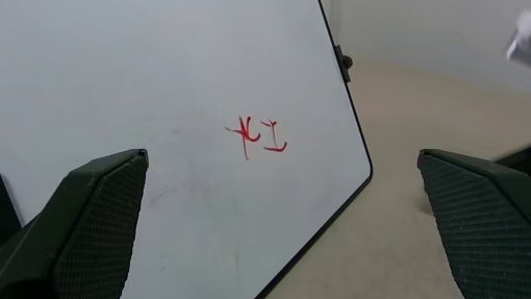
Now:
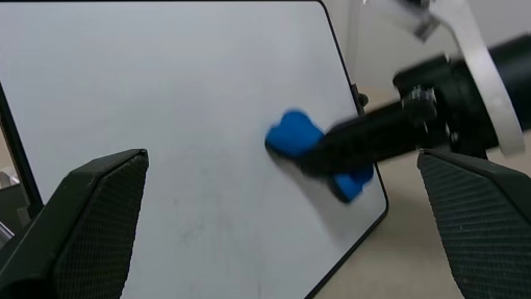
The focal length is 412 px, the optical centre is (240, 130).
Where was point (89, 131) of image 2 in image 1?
[41, 85]
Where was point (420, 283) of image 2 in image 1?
[404, 247]
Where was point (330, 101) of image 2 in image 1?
[312, 62]
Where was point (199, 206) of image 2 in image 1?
[171, 169]
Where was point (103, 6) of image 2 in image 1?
out of view
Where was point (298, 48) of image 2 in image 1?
[278, 4]
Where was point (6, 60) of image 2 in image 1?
out of view
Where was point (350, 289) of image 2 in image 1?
[333, 254]
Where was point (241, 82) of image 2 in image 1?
[216, 38]
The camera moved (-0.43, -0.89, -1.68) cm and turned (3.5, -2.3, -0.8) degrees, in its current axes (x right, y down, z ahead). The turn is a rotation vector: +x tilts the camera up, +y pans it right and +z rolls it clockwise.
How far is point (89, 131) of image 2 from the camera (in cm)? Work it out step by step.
Match in image 1: (41, 85)
Lens distortion: small
Without the rotation = (41, 85) rotated by (-3.5, 2.3, 0.8) degrees = (62, 108)
Shift in x = 62 - 89 = -27 px
Pixels from centre = 62 - 240 = -178 px
Depth = (focal length * move right - pixels from centre * move ahead) / shift = (412 * (-0.43) - (-178) * (-1.68)) / (-27) = (-177.16 - 299.04) / (-27) = -476.2 / (-27) = 17.6 cm
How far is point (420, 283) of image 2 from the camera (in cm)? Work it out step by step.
Match in image 1: (404, 247)
Lens distortion: small
Without the rotation = (404, 247) rotated by (-3.5, 2.3, 0.8) degrees = (425, 280)
Shift in x = 425 - 420 = 5 px, too small to triangulate
Depth ~ 28.2 cm
